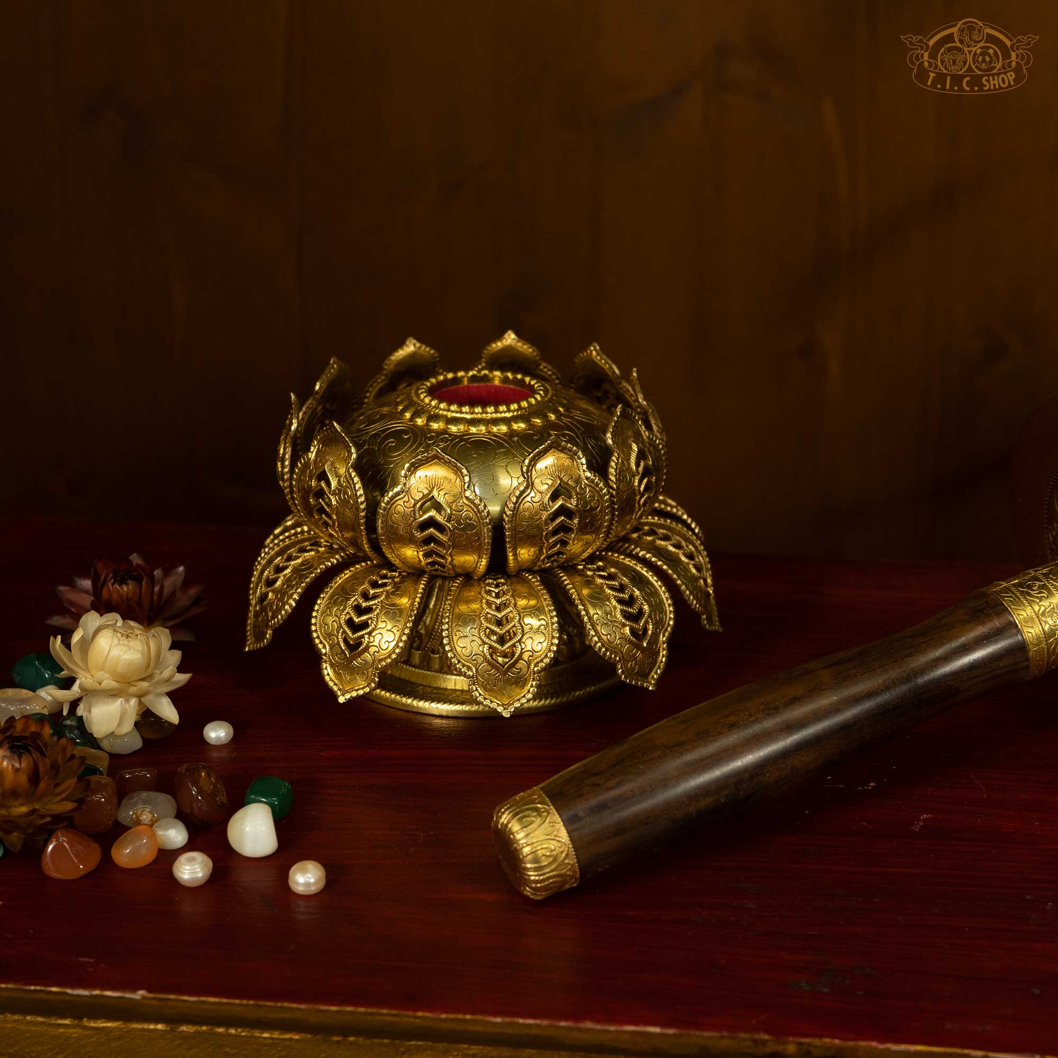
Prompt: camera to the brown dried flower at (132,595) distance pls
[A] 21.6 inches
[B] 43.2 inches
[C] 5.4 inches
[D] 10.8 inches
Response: A

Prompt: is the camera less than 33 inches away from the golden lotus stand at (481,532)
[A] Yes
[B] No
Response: A

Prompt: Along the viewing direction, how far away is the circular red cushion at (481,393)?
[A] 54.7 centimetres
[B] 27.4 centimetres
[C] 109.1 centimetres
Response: A

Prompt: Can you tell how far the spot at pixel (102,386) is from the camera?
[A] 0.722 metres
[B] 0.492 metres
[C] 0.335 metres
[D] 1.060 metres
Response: A

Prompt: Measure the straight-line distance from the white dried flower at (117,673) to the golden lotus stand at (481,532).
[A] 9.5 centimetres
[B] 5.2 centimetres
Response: A

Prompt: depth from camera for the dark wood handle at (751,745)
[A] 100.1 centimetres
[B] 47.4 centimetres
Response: B

